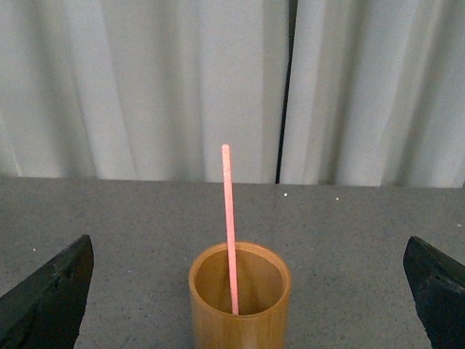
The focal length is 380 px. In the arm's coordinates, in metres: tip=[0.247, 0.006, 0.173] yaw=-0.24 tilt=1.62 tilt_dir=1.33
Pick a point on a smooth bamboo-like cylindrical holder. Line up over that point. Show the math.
Smooth bamboo-like cylindrical holder: at (239, 347)
Going straight down, the gripper lands: below the picture
Error right in the picture ≈ 0.008 m
Error up in the picture ≈ 0.107 m
Picture right, in the arm's axes = (cos(yaw), sin(yaw)) = (cos(-0.24), sin(-0.24)) = (0.971, -0.238)
Picture up, in the arm's axes = (-sin(yaw), cos(yaw)) = (0.238, 0.971)
Move = error right · picture right + error up · picture up = 0.008 · (0.971, -0.238) + 0.107 · (0.238, 0.971) = (0.033, 0.102) m
Goal = tip + move = (0.247, 0.006) + (0.033, 0.102) = (0.280, 0.108) m
Length of the move = √(0.033² + 0.102²) = 0.107 m
Already lined up (within 0.02 m)? 0.107 ≥ 0.02, so no
